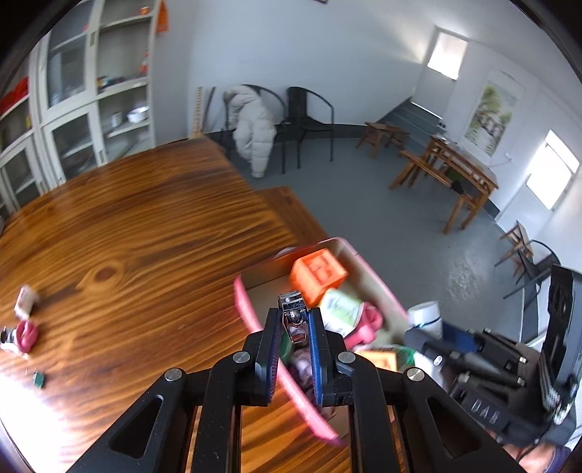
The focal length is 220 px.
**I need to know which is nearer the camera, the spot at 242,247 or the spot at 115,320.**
spot at 115,320

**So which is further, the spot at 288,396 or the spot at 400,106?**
spot at 400,106

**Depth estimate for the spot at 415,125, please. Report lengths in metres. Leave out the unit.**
2.92

